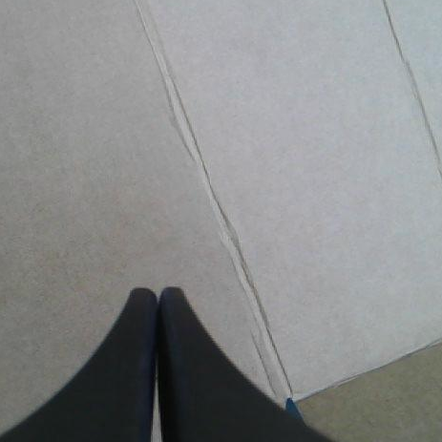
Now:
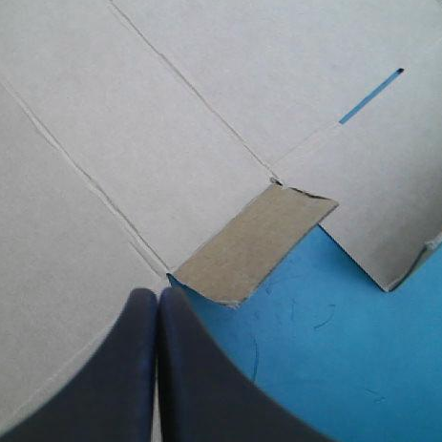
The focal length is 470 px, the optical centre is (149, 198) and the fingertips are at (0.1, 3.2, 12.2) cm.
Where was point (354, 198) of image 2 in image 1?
out of view
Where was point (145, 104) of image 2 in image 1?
[351, 136]
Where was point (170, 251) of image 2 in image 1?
[303, 369]
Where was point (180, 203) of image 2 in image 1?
[344, 307]
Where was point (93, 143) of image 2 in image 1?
[250, 170]
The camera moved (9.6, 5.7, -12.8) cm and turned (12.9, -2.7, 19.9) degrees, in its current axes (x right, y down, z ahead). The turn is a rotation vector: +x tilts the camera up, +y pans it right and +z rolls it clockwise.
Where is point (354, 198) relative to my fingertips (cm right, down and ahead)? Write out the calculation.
Match in image 1: out of view, so can't triangulate
Depth ≈ 32.4 cm
Right of the camera = (x − centre x) × depth ÷ focal length = (354 − 149) × 32.4 ÷ 470 = 14.1 cm
Down from the camera = (y − centre y) × depth ÷ focal length = (198 − 198) × 32.4 ÷ 470 = 0.0 cm
From the fingertips = (right, down, depth) − fingertips = (14.1, 0.0, 32.4) − (0.1, 3.2, 12.2) = (14.0, -3.2, 20.2) cm
Between the fingers? no
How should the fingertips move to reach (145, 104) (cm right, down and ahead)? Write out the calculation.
Match in image 1: (351, 136)
Lens distortion: small
With the camera's turn undone = (351, 136) rotated by (-12.9, 2.7, -19.9) degrees = (358, 171)
Shift in x = 358 − 145 = 213 px
Pixels from centre = 358 − 149 = 209 px
Depth = (focal length × move right − pixels from centre × move ahead) ÷ shift = (470 × 9.6 − 209 × (-12.8)) ÷ 213 = (4512 − (-2675.2)) ÷ 213 = 7187.2 ÷ 213 = 33.7 cm
Right of the camera = (x − centre x) × depth ÷ focal length = (145 − 149) × 33.7 ÷ 470 = -0.3 cm
Down from the camera = (y − centre y) × depth ÷ focal length = (104 − 198) × 33.7 ÷ 470 = -6.7 cm
From the fingertips = (right, down, depth) − fingertips = (-0.3, -6.7, 33.7) − (0.1, 3.2, 12.2) = (-0.4, -9.9, 21.5) cm
Between the fingers? no
